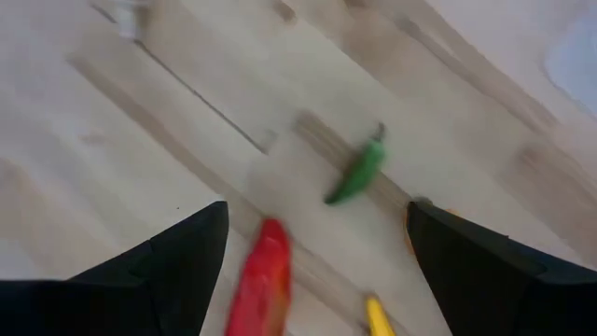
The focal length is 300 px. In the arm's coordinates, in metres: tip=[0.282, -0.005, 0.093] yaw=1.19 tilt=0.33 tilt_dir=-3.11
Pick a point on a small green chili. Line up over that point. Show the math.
Small green chili: pixel (359, 170)
Spot straight below the gripper: (332, 185)
Error right in the picture ~ 0.017 m
Error up in the picture ~ 0.011 m
Picture right, in the arm's axes = (cos(yaw), sin(yaw)) = (cos(1.19), sin(1.19)) = (0.372, 0.928)
Picture up, in the arm's axes = (-sin(yaw), cos(yaw)) = (-0.928, 0.372)
Move = error right * picture right + error up * picture up = 0.017 * (0.372, 0.928) + 0.011 * (-0.928, 0.372) = (-0.004, 0.020) m
Goal = tip + move = (0.282, -0.005) + (-0.004, 0.020) = (0.278, 0.015) m
Distance to move = sqrt((-0.004)**2 + 0.020**2) = 0.02040 m
Already lined up (within 0.02 m)? 0.02040 >= 0.02, so no
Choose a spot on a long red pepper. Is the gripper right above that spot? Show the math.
Long red pepper: pixel (261, 285)
Spot straight below the gripper: (332, 185)
Error right in the picture ~ -0.044 m
Error up in the picture ~ -0.061 m
Picture right, in the arm's axes = (cos(yaw), sin(yaw)) = (cos(1.19), sin(1.19)) = (0.372, 0.928)
Picture up, in the arm's axes = (-sin(yaw), cos(yaw)) = (-0.928, 0.372)
Move = error right * picture right + error up * picture up = -0.044 * (0.372, 0.928) + (-0.061) * (-0.928, 0.372) = (0.040, -0.064) m
Goal = tip + move = (0.282, -0.005) + (0.040, -0.064) = (0.322, -0.069) m
Distance to move = sqrt(0.040**2 + (-0.064)**2) = 0.075 m
Lined up (within 0.02 m)? 0.075 >= 0.02, so no
